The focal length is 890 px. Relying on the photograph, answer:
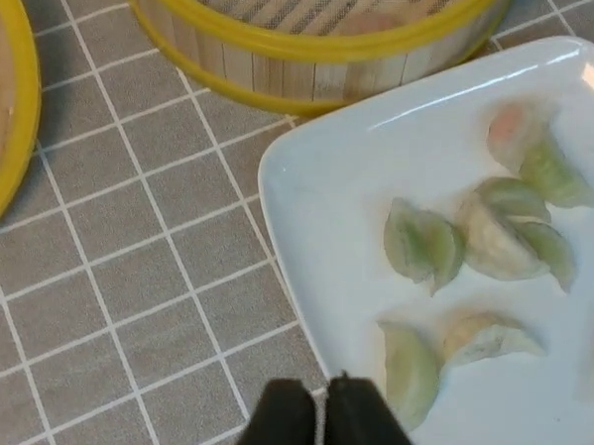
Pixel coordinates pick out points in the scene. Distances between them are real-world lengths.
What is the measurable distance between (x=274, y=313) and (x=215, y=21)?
0.161 meters

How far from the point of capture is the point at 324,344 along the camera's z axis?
1.521 ft

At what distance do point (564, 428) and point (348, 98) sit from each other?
0.217 meters

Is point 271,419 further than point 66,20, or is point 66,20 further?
point 66,20

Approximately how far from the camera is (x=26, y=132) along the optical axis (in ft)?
1.629

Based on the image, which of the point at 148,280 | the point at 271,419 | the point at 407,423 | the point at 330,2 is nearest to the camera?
the point at 271,419

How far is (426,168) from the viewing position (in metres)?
0.514

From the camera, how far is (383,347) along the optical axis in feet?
1.539

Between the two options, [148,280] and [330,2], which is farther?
[330,2]

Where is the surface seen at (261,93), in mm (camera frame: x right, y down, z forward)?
(-21, -75, 521)

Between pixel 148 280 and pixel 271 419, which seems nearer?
pixel 271 419

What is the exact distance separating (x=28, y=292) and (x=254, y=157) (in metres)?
0.148

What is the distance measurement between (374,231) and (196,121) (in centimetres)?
12.6

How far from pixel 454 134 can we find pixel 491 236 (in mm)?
79

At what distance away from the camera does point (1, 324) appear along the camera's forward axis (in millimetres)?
481

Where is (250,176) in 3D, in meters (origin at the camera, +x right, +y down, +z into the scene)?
(-0.027, -0.027, 0.519)

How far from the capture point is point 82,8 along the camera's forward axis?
0.563m

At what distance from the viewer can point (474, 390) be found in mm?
463

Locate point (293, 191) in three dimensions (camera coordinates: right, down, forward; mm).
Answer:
(-2, -17, 499)

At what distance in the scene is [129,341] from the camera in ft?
1.569

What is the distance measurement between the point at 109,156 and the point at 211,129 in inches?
2.42

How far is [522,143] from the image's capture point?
0.506 metres

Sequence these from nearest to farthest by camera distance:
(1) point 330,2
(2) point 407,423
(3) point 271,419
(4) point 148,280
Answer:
(3) point 271,419 < (2) point 407,423 < (4) point 148,280 < (1) point 330,2
